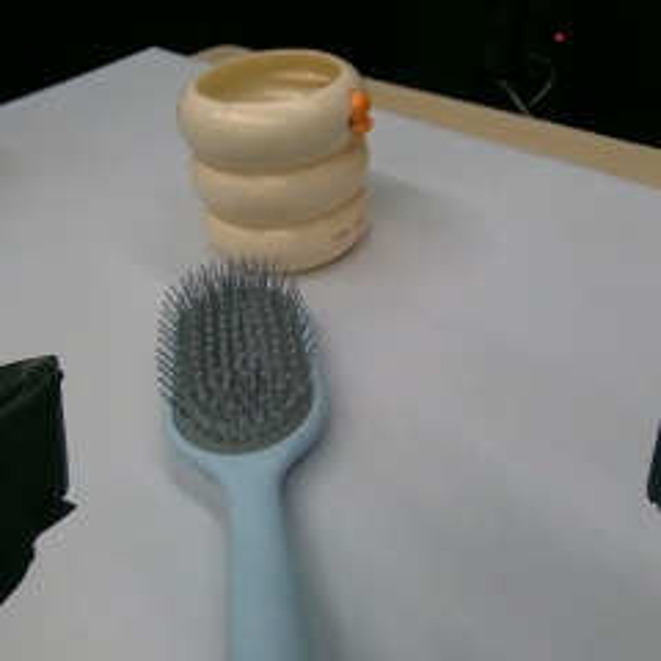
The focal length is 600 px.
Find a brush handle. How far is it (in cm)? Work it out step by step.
Position in the image: (265, 604)
Edge pixels: (229, 567), (296, 567)
Apparent size = 296 - 229 = 67 px
Real size ≈ 2.2 cm
Distance = focal length * real size / apparent size = 600 * 2.2 / 67 = 19.7 cm
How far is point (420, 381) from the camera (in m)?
0.276
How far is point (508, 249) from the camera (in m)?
0.345
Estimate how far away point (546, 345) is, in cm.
28.3
